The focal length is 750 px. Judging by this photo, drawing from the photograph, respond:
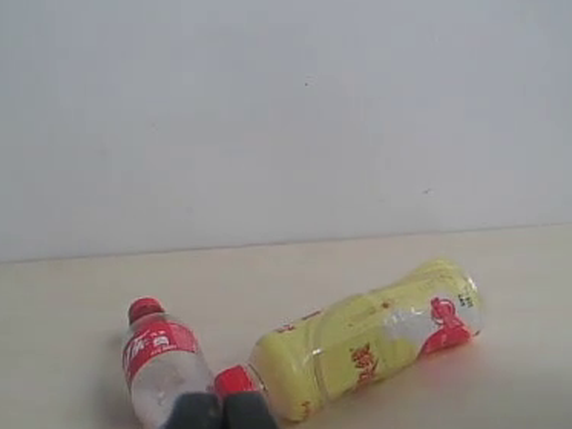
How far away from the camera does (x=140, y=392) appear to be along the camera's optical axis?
0.52m

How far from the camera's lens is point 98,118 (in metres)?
0.77

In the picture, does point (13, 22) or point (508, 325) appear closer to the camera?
point (508, 325)

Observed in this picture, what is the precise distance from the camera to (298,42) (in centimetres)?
68.0

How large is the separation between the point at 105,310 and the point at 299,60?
309 mm

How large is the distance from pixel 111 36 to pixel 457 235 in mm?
379

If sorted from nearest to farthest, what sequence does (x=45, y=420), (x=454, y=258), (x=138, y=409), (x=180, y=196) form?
(x=138, y=409)
(x=45, y=420)
(x=454, y=258)
(x=180, y=196)

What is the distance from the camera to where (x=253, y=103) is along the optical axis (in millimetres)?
719

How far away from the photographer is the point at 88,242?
2.807ft

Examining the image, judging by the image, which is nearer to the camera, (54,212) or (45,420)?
(45,420)

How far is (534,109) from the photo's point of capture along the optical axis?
659 millimetres

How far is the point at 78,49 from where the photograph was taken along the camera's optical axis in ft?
2.42

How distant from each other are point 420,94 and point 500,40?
7.6 cm

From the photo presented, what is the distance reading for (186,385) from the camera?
519 millimetres

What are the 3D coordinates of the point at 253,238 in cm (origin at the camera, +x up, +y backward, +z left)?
(-2.5, -79.3, 3.4)

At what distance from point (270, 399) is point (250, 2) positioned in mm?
350

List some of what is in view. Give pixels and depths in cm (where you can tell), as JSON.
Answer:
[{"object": "clear bottle", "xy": [161, 368]}, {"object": "yellow bottle", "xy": [364, 353], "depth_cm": 51.9}, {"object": "pale wall", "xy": [190, 69], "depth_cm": 71.8}]

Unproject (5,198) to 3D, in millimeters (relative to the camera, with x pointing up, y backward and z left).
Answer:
(19, -856, 326)
